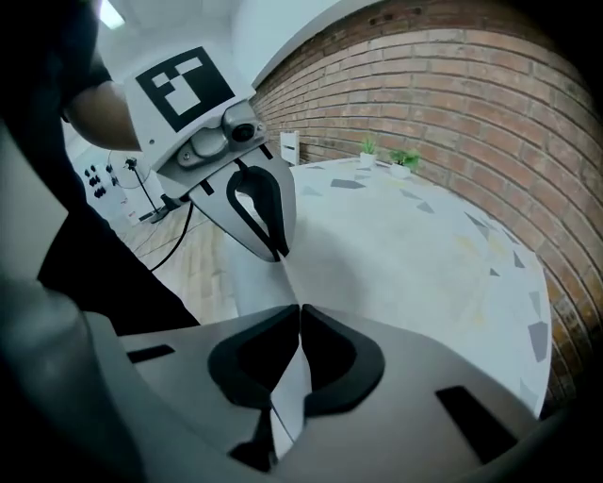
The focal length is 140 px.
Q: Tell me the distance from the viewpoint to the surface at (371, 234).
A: 0.20 metres.
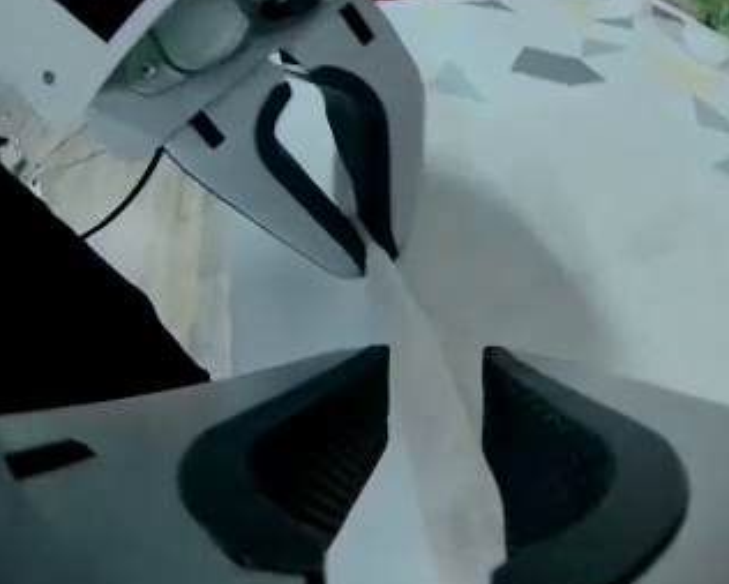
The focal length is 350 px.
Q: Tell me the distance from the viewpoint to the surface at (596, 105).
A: 0.22 metres.
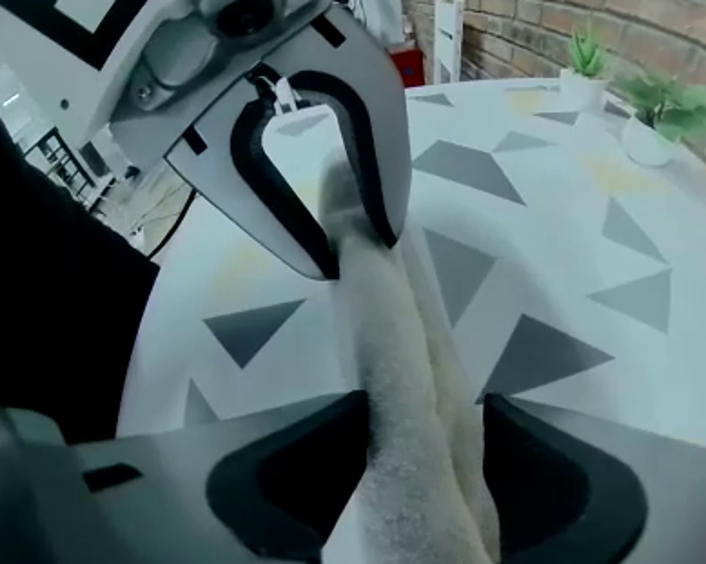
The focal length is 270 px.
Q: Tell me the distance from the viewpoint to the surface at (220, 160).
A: 0.11 metres.
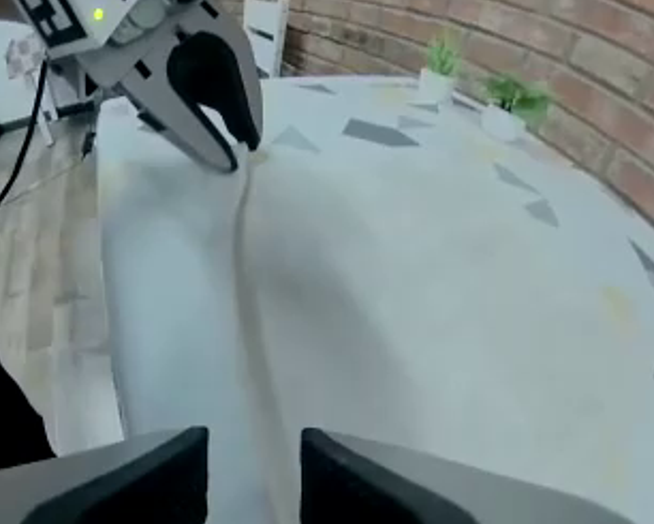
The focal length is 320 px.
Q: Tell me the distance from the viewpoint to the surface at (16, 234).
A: 1.05 metres.
